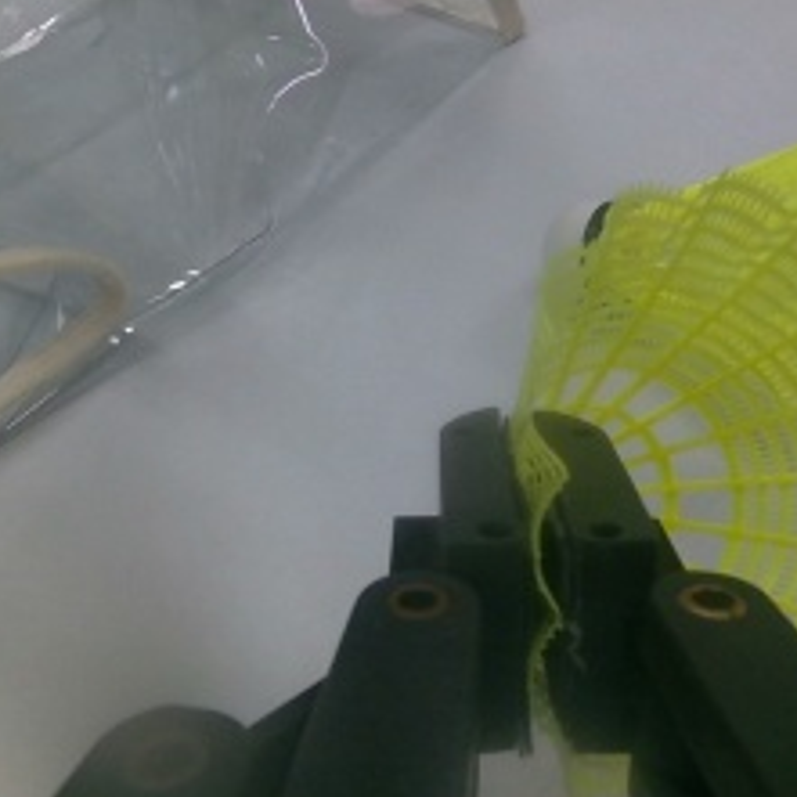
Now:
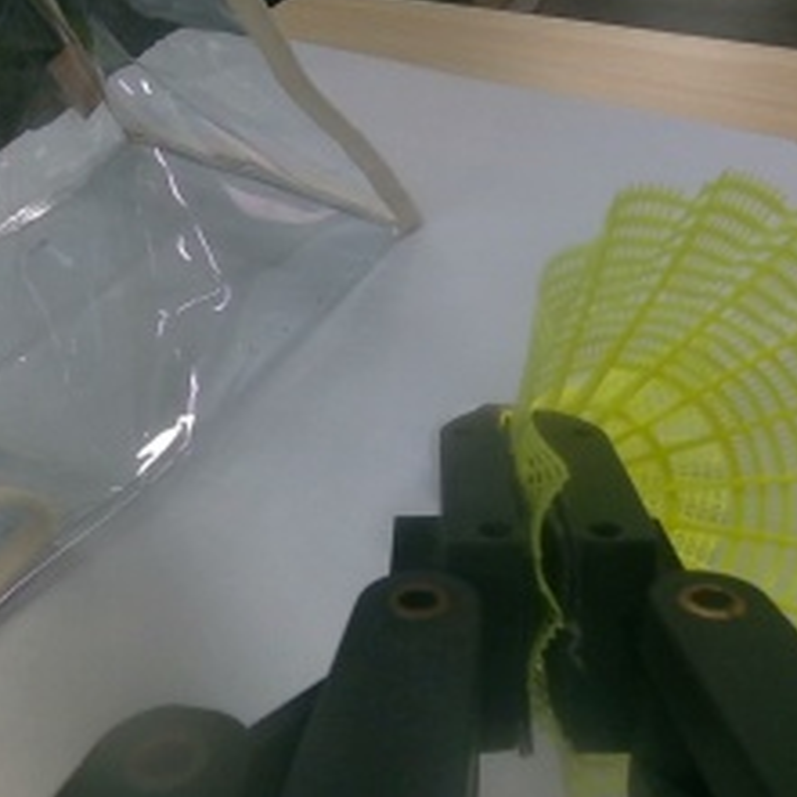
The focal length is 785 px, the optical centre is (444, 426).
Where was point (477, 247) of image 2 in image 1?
[591, 60]
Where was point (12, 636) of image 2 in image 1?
[81, 416]
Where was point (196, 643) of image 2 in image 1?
[282, 433]
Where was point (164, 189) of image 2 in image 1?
out of view
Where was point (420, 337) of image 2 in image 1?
[527, 147]
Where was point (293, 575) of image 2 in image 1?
[388, 373]
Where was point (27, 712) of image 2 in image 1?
[99, 489]
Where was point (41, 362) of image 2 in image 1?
[106, 151]
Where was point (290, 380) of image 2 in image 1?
[382, 182]
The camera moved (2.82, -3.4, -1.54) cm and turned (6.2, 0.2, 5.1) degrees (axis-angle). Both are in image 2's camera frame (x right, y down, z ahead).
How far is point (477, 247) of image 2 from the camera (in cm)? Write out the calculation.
Match in image 1: (591, 60)
Lens distortion: small
Corrected for the turn = (591, 60) rotated by (-6.2, -0.2, -5.1) degrees = (554, 148)
Shift in y = 148 - 247 = -99 px
Pixels from centre = 148 - 426 = -278 px
Depth = (focal length · move down - pixels from centre · move ahead) / shift = (785 · (-3.4) - (-278) · (-1.54)) / (-99) = (-2669 - 428.12) / (-99) = -3097.12 / (-99) = 31.3 cm
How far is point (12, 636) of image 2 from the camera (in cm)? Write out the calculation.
Match in image 1: (81, 416)
Lens distortion: small
Corrected for the turn = (81, 416) rotated by (-6.2, -0.2, -5.1) degrees = (80, 534)
Shift in y = 534 - 636 = -102 px
Pixels from centre = 534 - 426 = 108 px
Depth = (focal length · move down - pixels from centre · move ahead) / shift = (785 · (-3.4) - 108 · (-1.54)) / (-102) = (-2669 - (-166.32)) / (-102) = -2502.68 / (-102) = 24.5 cm
